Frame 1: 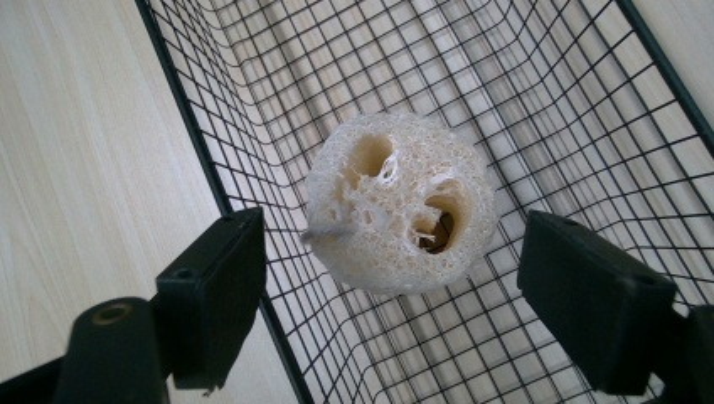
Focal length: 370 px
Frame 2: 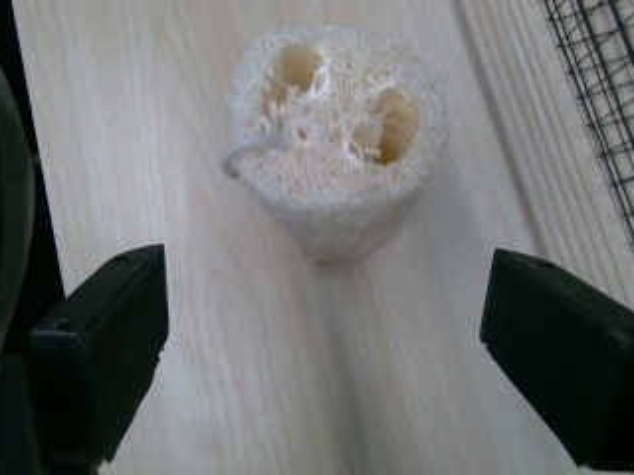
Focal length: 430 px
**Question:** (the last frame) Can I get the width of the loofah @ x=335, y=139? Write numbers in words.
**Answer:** Fifty-nine millimetres.

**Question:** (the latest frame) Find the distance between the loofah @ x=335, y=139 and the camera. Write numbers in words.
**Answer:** One hundred ten millimetres.

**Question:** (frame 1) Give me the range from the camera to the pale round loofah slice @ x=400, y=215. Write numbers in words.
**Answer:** One hundred twelve millimetres.

